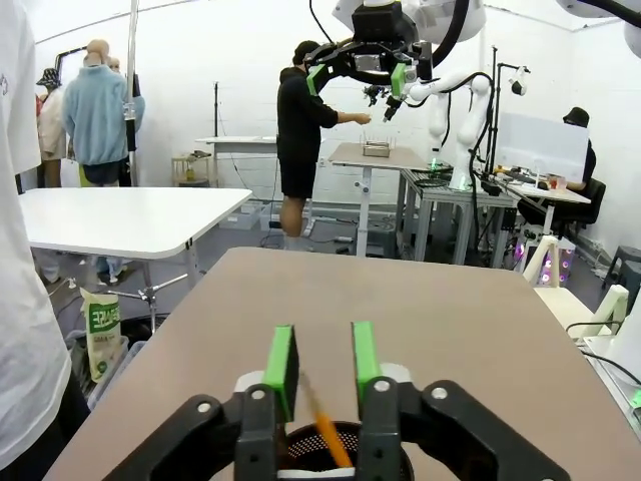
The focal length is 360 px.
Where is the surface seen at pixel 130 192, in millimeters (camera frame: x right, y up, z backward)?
(-691, 197, -1180)

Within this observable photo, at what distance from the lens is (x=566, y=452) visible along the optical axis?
0.872 feet

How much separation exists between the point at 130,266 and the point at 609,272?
12.963ft

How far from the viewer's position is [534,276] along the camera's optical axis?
42.26 inches

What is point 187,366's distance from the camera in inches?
15.34

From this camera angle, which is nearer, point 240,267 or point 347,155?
point 240,267

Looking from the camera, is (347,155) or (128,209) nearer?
(128,209)

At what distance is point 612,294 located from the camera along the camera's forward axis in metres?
0.693

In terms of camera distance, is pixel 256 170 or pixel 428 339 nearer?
pixel 428 339

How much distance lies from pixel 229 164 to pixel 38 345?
3.745 m

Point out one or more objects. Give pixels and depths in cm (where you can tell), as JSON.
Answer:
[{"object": "orange-yellow pen", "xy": [324, 435]}, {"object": "bag", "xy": [102, 336], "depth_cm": 134.7}]

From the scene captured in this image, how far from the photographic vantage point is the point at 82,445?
25.6 centimetres

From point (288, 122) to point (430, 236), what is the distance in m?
1.390

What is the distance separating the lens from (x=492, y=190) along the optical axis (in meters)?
2.123

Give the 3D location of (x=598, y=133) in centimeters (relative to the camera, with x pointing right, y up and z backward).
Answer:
(290.3, 119.4, -289.7)

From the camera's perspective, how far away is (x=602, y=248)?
290.6cm

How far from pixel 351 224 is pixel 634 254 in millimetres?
2759

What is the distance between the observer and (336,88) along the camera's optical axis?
3632mm
